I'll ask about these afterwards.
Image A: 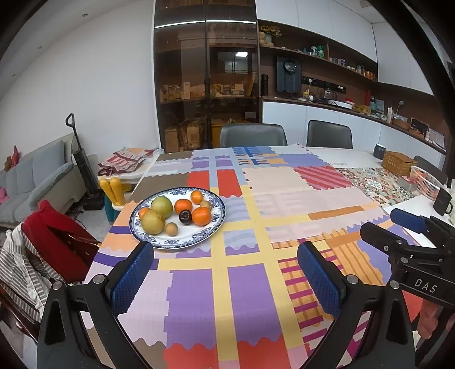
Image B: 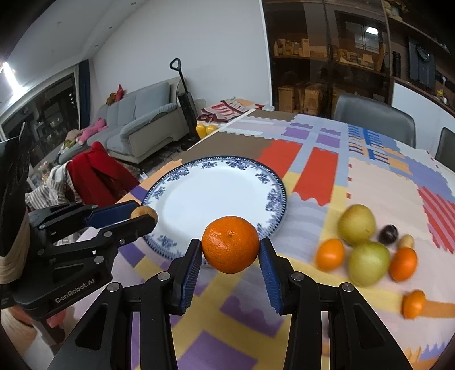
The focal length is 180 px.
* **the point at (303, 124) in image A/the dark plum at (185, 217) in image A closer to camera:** the dark plum at (185, 217) in image A
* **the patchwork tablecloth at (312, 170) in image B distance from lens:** 11.3 inches
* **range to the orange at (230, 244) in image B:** 4.1 inches
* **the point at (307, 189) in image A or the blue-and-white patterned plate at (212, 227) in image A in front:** the blue-and-white patterned plate at (212, 227) in image A
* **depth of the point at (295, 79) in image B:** 39.5 inches
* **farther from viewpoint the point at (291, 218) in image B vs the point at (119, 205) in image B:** the point at (291, 218) in image B
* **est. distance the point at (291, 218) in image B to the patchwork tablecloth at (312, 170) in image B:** 4.8 inches
